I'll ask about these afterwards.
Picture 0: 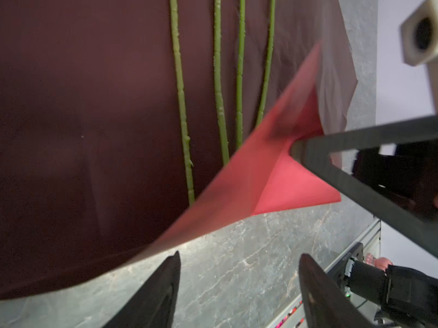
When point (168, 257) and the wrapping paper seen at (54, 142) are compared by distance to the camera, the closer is point (168, 257).
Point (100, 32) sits 0.123 metres from the camera.
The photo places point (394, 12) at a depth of 0.471 metres.
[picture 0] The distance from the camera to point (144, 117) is 0.140 metres.
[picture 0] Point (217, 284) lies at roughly 0.185 metres from the camera.
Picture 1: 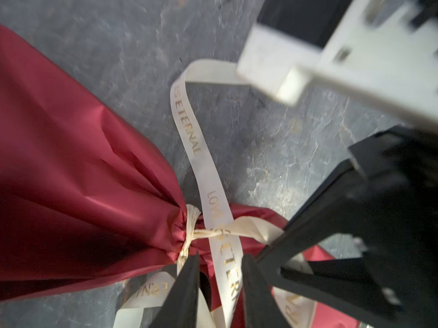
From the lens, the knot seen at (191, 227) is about 0.165 metres away.
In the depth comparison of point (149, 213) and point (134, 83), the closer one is point (149, 213).
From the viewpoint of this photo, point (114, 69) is 0.214 metres away.
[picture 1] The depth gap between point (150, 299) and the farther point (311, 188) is 0.070 metres.
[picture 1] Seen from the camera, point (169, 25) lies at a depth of 0.232 metres.
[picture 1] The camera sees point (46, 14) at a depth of 0.208 metres.
